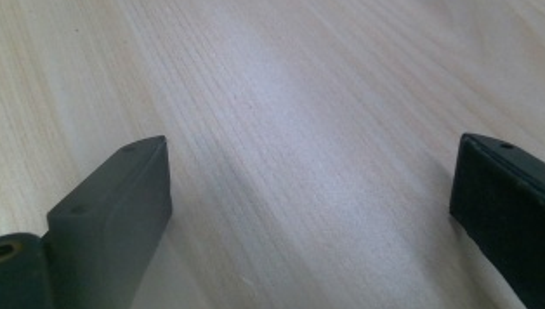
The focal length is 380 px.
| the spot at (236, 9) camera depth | 5.4 inches. |
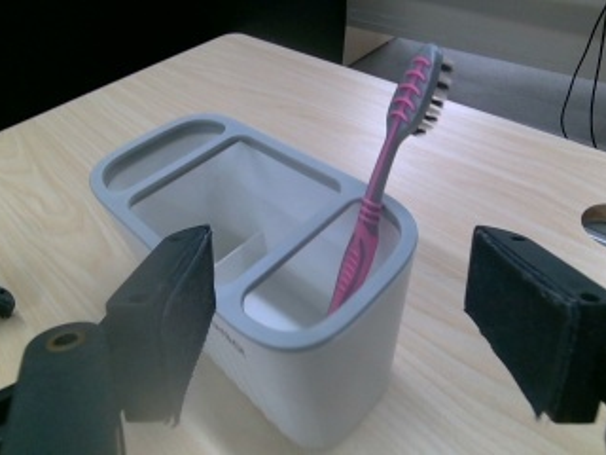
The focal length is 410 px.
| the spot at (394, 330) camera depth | 6.9 inches. |
